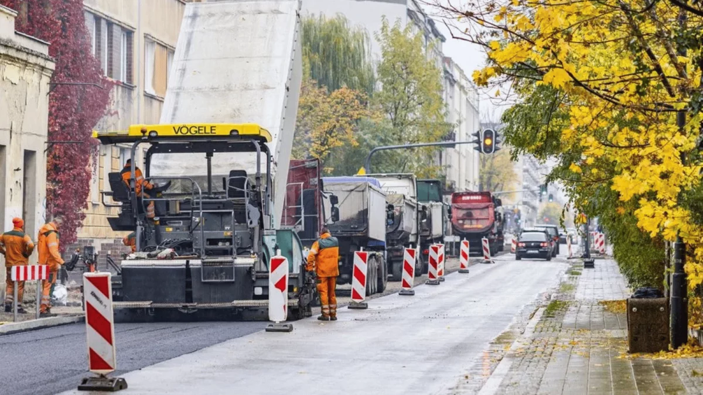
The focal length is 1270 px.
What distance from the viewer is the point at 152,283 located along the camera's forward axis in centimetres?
2011

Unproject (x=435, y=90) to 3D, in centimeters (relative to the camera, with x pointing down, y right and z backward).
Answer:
(-521, 409, -6172)

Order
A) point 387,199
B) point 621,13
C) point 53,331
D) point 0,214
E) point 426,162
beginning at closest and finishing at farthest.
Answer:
point 621,13 → point 53,331 → point 0,214 → point 387,199 → point 426,162

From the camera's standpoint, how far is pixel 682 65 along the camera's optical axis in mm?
13125

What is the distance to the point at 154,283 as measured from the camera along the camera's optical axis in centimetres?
2011

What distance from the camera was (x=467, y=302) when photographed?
91.7 feet

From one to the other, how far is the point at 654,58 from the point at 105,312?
5.71 metres

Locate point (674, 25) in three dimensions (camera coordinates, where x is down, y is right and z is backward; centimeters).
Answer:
(-168, 315, -1241)

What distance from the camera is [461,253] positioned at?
149 feet

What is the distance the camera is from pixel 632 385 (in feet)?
37.4

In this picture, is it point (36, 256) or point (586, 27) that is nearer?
point (586, 27)

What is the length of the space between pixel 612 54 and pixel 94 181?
71.1 ft

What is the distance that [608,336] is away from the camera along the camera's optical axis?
1741 centimetres

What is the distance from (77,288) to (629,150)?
1894cm

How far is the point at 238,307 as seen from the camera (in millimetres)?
20141

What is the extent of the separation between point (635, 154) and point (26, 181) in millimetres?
14737

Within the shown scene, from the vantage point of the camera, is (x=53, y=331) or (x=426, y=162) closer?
(x=53, y=331)

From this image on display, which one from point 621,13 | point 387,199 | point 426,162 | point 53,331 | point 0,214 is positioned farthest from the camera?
point 426,162

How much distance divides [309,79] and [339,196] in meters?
26.5

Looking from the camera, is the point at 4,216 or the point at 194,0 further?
the point at 194,0

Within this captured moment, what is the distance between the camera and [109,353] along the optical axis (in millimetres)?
11625

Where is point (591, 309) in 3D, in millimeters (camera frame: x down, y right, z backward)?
(2155, 4631, -24453)

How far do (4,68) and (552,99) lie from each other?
34.3 ft
